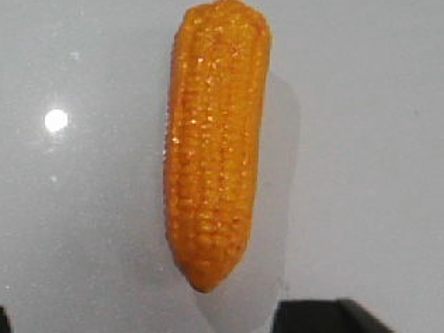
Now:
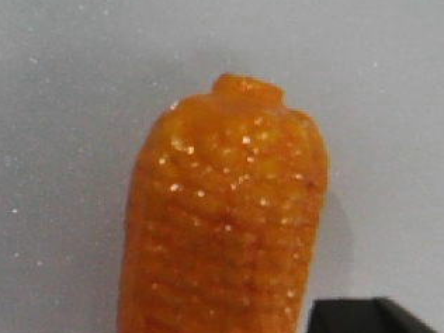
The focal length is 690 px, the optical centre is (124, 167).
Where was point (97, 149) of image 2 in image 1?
[155, 73]
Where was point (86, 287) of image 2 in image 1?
[151, 139]
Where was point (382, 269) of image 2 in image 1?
[316, 114]
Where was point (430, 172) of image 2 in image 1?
[336, 66]
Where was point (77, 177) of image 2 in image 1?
[145, 87]
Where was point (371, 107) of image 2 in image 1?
[301, 39]
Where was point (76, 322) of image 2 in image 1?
[146, 157]
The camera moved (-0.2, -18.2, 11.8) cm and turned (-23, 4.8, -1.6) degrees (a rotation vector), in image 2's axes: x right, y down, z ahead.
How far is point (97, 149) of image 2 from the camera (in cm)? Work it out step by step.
Match in image 1: (155, 73)
Lens distortion: small
With the camera's turn undone = (155, 73) rotated by (23, -4.8, 1.6) degrees = (104, -243)
Shift in y = -243 - 149 = -392 px
Pixels from centre = -243 - 167 = -410 px
Depth = (focal length * move down - pixels from centre * move ahead) / shift = (690 * (-18.2) - (-410) * 11.8) / (-392) = (-12558 - (-4838)) / (-392) = -7720 / (-392) = 19.7 cm
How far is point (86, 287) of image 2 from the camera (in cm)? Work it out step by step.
Match in image 1: (151, 139)
Lens distortion: small
With the camera's turn undone = (151, 139) rotated by (23, -4.8, 1.6) degrees = (97, -160)
Shift in y = -160 - 287 = -447 px
Pixels from centre = -160 - 167 = -327 px
Depth = (focal length * move down - pixels from centre * move ahead) / shift = (690 * (-18.2) - (-327) * 11.8) / (-447) = (-12558 - (-3858.6)) / (-447) = -8699.4 / (-447) = 19.5 cm
